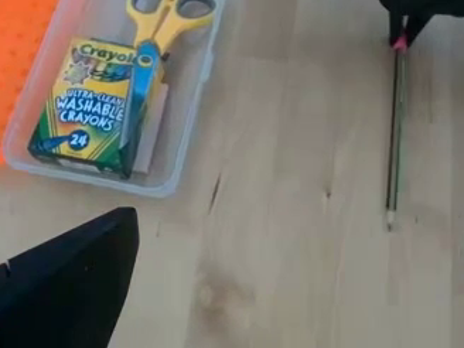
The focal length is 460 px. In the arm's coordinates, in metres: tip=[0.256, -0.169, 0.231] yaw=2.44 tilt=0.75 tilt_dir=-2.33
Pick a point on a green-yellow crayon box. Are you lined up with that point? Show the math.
Green-yellow crayon box: at (94, 102)
Where the gripper would land, going straight down: (257, 313)
Offset right in the picture ~ -0.123 m
Offset up in the picture ~ 0.144 m
Picture right, in the arm's axes = (cos(yaw), sin(yaw)) = (cos(2.44), sin(2.44)) = (-0.764, 0.645)
Picture up, in the arm's axes = (-sin(yaw), cos(yaw)) = (-0.645, -0.764)
Move = offset right * picture right + offset up * picture up = -0.123 * (-0.764, 0.645) + 0.144 * (-0.645, -0.764) = (0.001, -0.189) m
Goal = tip + move = (0.256, -0.169) + (0.001, -0.189) = (0.257, -0.358) m
Length of the move = sqrt(0.001**2 + (-0.189)**2) = 0.189 m
Lined up (within 0.02 m)? 0.189 >= 0.02, so no
